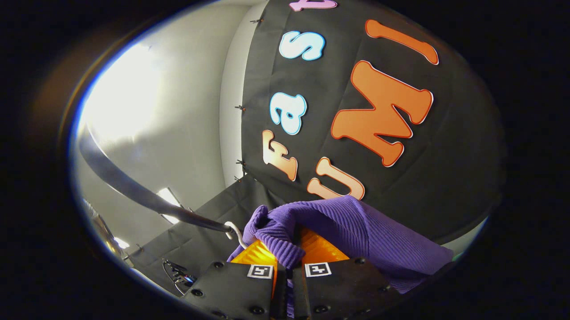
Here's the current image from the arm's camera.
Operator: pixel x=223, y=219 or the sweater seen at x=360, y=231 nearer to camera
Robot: Of the sweater seen at x=360, y=231 and pixel x=223, y=219, the one nearer the lens is the sweater seen at x=360, y=231.
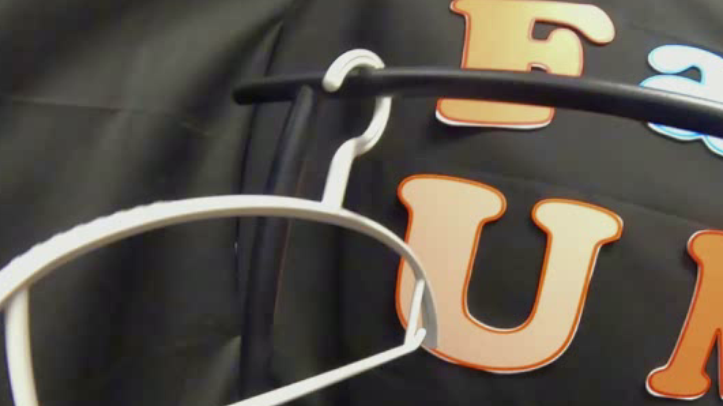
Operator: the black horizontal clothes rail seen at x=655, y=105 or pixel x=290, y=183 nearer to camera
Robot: Of pixel x=290, y=183 and the black horizontal clothes rail seen at x=655, y=105, the one nearer the lens is the black horizontal clothes rail seen at x=655, y=105.
